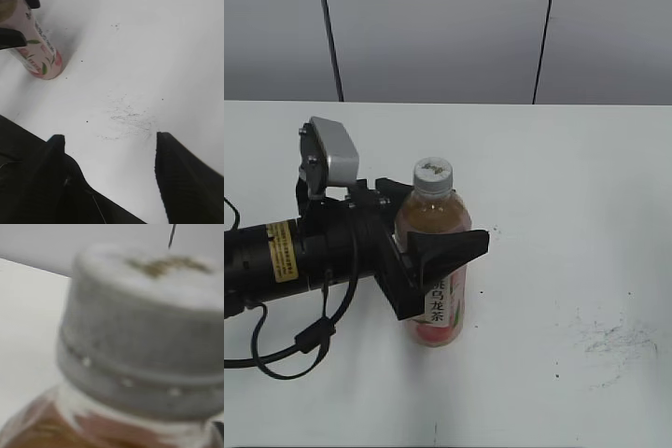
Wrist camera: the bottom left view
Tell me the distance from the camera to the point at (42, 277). The camera's distance to the point at (42, 277) comes out to 68.4 centimeters.
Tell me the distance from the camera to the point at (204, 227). The camera's distance to the point at (204, 227) comes out to 64.9 centimeters.
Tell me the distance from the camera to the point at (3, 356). The camera's distance to the point at (3, 356) comes out to 44.0 centimeters.
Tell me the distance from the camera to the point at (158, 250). The camera's distance to the point at (158, 250) comes out to 67.3 centimeters.
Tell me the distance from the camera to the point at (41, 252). The camera's distance to the point at (41, 252) comes out to 73.9 centimeters.
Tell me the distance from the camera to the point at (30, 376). The camera's distance to the point at (30, 376) comes out to 41.6 centimeters.
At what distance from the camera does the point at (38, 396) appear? As far as I can tell, the point at (38, 396) is 38.2 centimeters from the camera.
